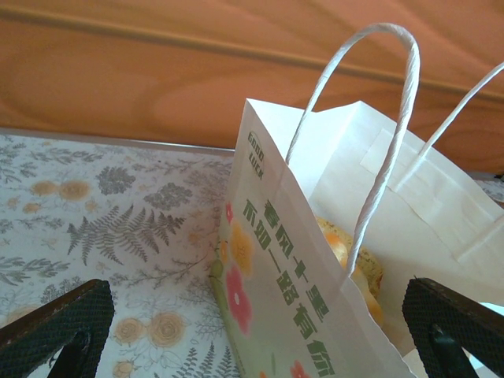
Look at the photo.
Fingertips to the bag at (298, 320): how far, in m?
0.120 m
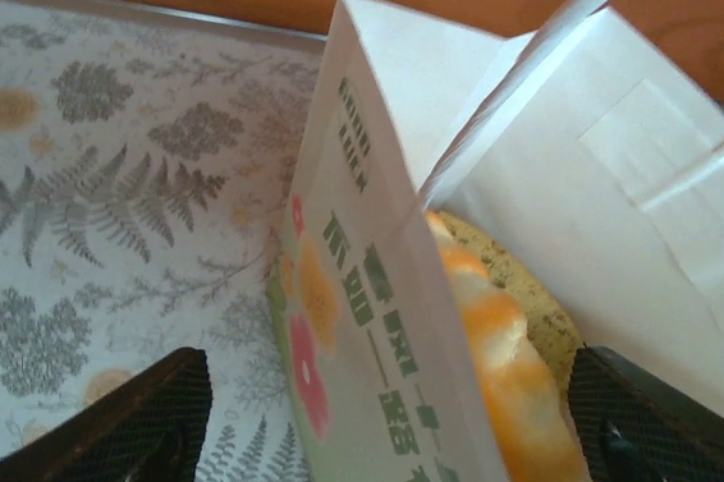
Fingertips to the bag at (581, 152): how far, in m?
0.161 m
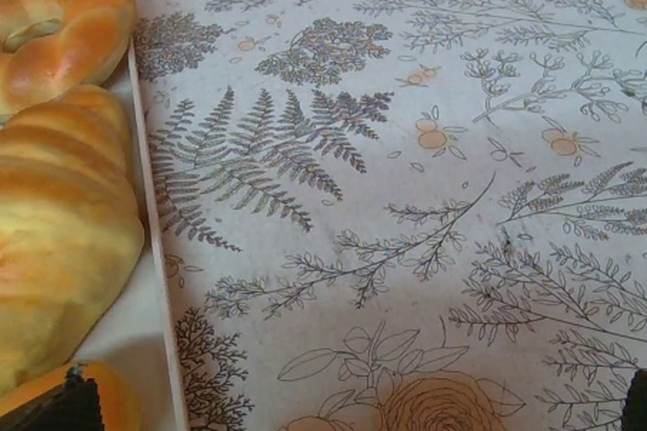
Fingertips to the rough-crusted golden loaf at (19, 244): how far, in m?
0.129 m
